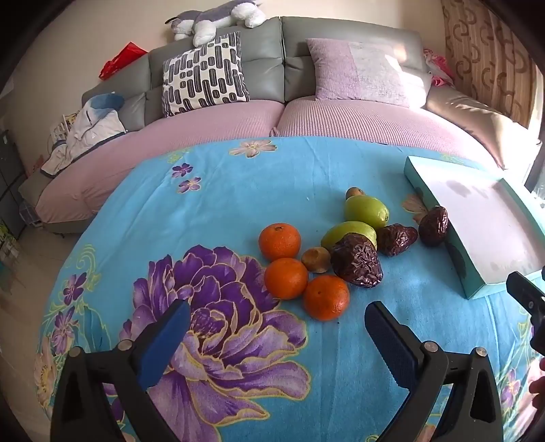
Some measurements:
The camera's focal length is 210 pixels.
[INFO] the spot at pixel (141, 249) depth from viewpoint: 217 mm
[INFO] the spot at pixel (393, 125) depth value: 420 mm
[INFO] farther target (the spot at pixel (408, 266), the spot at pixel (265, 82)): the spot at pixel (265, 82)
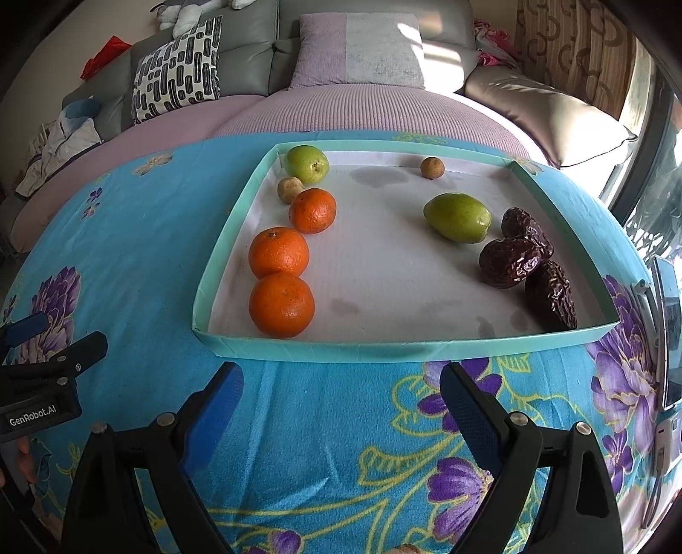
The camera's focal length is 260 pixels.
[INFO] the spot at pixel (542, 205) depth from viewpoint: 205 mm
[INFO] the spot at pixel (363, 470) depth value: 105 mm
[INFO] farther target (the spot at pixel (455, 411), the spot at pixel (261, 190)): the spot at pixel (261, 190)
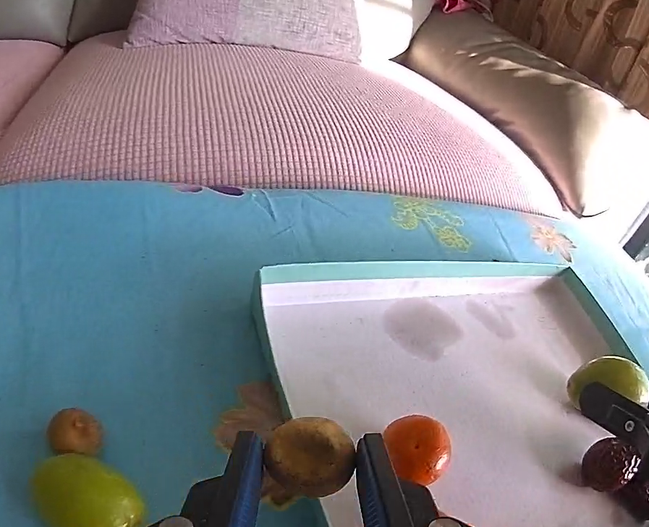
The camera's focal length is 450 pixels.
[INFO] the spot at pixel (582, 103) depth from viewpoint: 617 mm
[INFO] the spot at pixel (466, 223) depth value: 414 mm
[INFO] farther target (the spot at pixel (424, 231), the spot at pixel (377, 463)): the spot at pixel (424, 231)
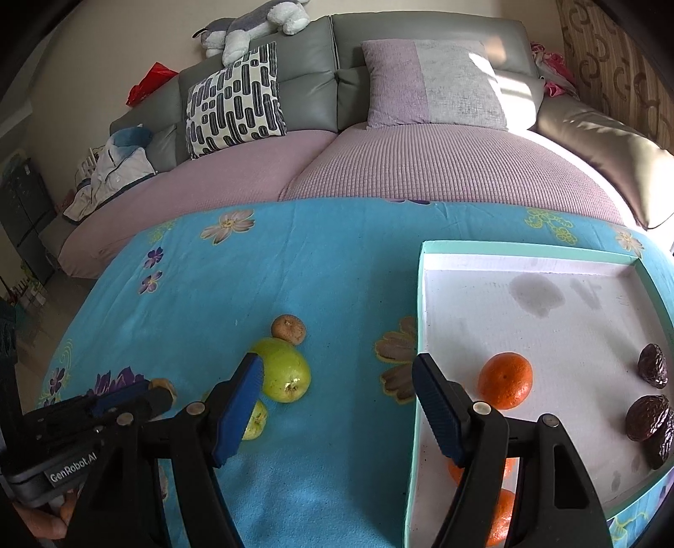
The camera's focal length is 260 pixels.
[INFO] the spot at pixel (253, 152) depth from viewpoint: 601 mm
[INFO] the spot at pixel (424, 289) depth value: 207 mm
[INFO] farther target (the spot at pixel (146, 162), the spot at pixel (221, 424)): the spot at pixel (146, 162)
